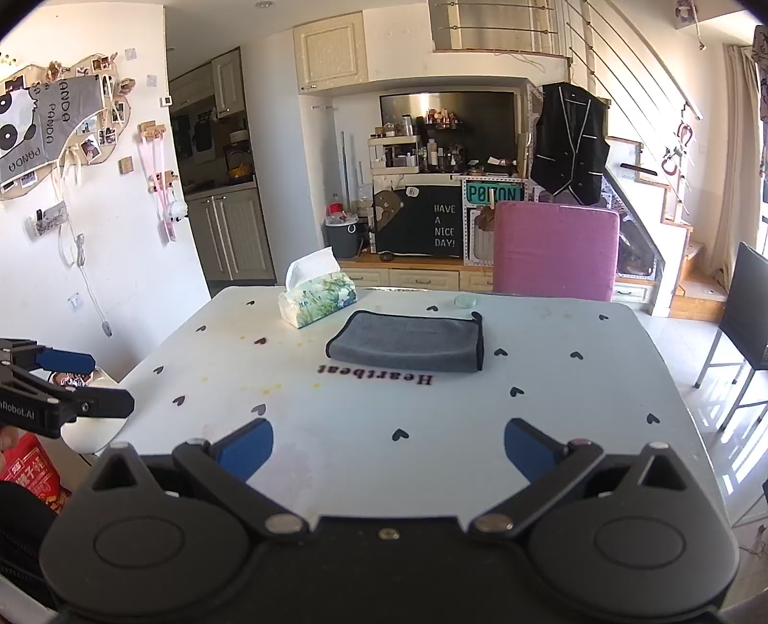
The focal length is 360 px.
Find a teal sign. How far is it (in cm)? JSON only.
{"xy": [478, 193], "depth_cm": 203.5}
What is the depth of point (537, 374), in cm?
61.7
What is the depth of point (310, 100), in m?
2.029
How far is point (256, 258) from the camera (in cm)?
271.4
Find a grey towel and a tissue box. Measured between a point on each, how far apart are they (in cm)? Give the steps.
Grey towel: at (385, 341), depth ≈ 72.5 cm
Tissue box: at (324, 295), depth ≈ 83.0 cm
Difference in the image plane ≈ 17.9 cm
Depth difference = 83.0 - 72.5 = 10.5 cm
Distance = √(difference in the image plane² + depth difference²) = √(17.9² + 10.5²) = 20.8 cm
